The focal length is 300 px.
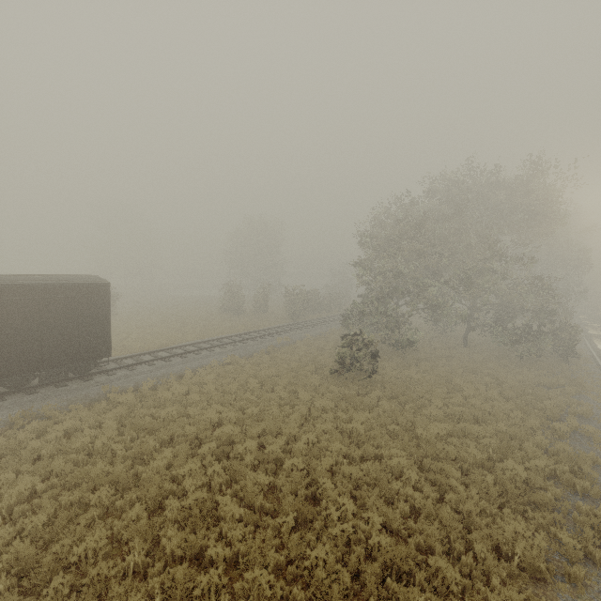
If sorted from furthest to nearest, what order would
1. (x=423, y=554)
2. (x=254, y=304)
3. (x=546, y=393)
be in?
(x=254, y=304), (x=546, y=393), (x=423, y=554)

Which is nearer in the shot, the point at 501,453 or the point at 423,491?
the point at 423,491

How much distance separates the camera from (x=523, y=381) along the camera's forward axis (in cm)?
1866

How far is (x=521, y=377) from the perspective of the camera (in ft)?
62.3

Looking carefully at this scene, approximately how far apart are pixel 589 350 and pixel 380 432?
1118 inches

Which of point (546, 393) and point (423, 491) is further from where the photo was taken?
point (546, 393)

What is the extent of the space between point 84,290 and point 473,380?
21491 millimetres

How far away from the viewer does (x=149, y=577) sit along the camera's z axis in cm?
620

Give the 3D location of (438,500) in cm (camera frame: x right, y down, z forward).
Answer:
(405, 587, 884)

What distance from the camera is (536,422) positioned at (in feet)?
43.5

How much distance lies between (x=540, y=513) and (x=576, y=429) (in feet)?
24.0

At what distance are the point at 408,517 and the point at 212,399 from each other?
8.94 m

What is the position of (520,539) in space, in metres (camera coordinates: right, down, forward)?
(5.27, 5.72, 7.19)

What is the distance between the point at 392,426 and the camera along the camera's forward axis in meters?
12.0

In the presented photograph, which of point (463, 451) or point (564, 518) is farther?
point (463, 451)

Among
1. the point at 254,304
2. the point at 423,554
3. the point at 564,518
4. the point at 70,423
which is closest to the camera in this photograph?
the point at 423,554

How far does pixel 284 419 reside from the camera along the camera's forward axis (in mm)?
12734

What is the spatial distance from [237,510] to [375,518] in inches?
138

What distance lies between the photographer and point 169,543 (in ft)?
21.9

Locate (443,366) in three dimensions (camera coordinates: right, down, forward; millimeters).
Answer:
(10276, 4750, 21562)

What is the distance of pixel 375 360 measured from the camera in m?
17.4
